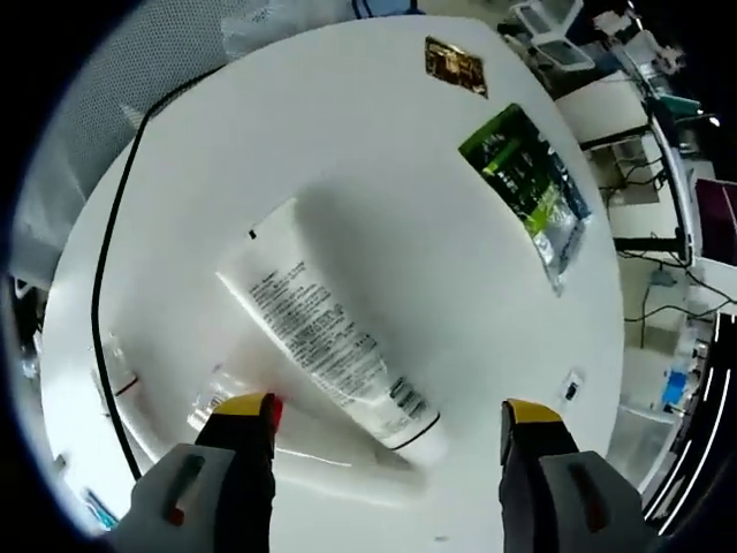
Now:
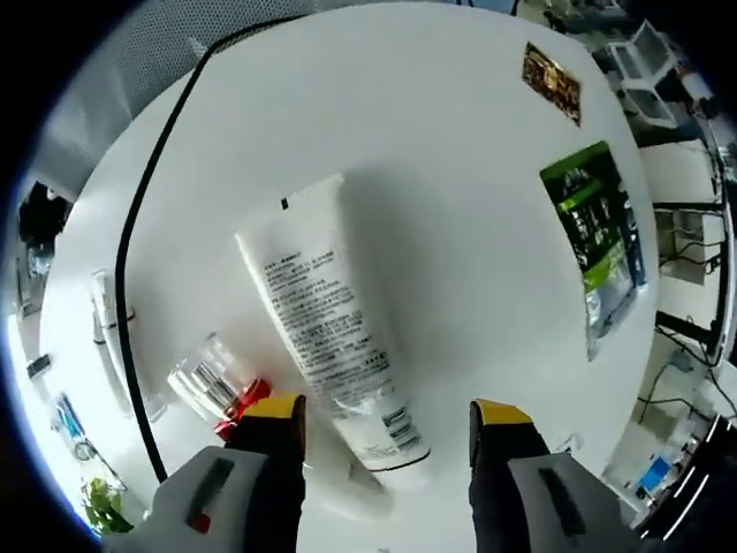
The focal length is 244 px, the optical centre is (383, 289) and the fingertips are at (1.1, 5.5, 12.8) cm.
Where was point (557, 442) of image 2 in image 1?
[560, 381]
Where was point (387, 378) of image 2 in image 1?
[379, 354]
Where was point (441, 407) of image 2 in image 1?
[437, 371]
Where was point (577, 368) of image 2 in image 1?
[549, 305]
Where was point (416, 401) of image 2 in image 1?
[412, 368]
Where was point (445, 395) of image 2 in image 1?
[436, 359]
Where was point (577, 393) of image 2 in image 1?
[559, 328]
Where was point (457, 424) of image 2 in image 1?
[461, 382]
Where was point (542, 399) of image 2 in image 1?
[527, 339]
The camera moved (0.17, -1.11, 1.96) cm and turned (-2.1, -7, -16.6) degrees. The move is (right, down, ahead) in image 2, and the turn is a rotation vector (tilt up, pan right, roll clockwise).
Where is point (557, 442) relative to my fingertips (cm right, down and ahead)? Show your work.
In image 1: (560, 381)
Lens distortion: too large to triangulate
Estimated depth ≈ 16.7 cm
Right of the camera ≈ 18.2 cm
Down from the camera ≈ 16.1 cm
Offset = (right, down, depth) − fingertips = (18.2, 16.1, 16.7) − (1.1, 5.5, 12.8) = (17.1, 10.6, 3.9) cm
Between the fingers? no
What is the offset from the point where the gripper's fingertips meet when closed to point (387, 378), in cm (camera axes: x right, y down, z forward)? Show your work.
In image 1: (379, 354)
Lens distortion: too large to triangulate
Estimated depth ≈ 10.6 cm
Right of the camera ≈ 0.2 cm
Down from the camera ≈ 4.1 cm
Offset = (right, down, depth) − fingertips = (0.2, 4.1, 10.6) − (1.1, 5.5, 12.8) = (-0.9, -1.4, -2.2) cm
Between the fingers? maybe
